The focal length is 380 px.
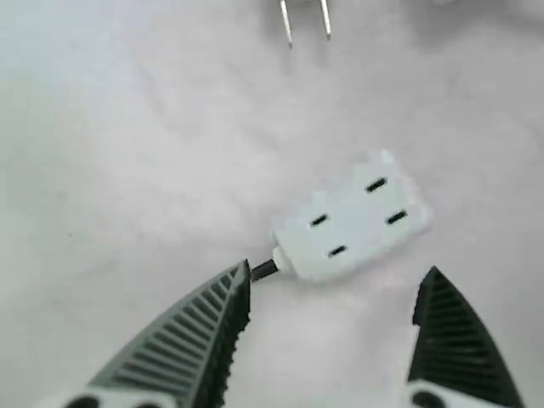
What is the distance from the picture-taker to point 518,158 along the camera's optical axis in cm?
14.1

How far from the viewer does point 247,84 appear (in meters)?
0.142

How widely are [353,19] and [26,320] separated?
0.189 metres

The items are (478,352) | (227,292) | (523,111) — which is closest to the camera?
(478,352)

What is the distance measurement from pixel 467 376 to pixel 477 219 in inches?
3.24

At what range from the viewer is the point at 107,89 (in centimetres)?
14.7

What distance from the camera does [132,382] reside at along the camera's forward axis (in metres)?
0.081

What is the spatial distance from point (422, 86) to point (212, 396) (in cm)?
12.0

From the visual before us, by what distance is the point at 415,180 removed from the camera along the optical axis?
0.480 ft

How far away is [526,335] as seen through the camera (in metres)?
0.160

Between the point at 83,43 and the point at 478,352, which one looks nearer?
the point at 478,352

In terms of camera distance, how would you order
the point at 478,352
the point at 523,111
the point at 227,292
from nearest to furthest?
the point at 478,352
the point at 227,292
the point at 523,111

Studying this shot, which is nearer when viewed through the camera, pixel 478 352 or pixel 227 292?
pixel 478 352

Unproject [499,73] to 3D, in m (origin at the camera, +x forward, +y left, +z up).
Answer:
(0.134, -0.079, 0.046)

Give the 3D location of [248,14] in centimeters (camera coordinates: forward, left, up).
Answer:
(13.6, 0.9, 6.7)

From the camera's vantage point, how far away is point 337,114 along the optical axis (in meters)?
0.142

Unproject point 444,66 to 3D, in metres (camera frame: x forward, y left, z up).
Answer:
(0.135, -0.060, 0.049)

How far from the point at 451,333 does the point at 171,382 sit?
67mm

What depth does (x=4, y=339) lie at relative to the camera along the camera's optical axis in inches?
7.15

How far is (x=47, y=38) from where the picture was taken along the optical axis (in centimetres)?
14.4

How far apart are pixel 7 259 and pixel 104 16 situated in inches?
4.43

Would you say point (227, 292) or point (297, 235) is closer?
point (227, 292)

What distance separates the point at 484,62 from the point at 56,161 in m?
0.166
